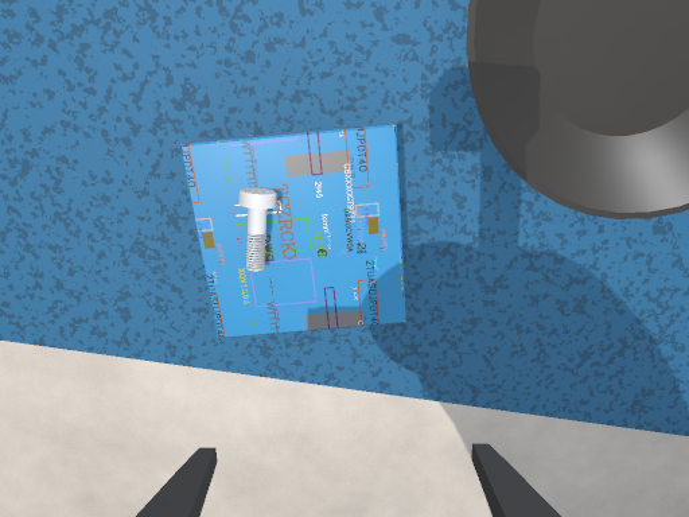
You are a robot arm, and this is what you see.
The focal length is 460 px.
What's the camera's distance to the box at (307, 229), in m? 0.201 m
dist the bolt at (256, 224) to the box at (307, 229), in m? 0.024 m
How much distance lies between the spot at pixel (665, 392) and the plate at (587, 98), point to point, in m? 0.174 m
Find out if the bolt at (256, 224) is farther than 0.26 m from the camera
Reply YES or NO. NO
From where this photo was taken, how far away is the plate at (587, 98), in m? 0.207 m
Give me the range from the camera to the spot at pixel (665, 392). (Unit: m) 0.261 m
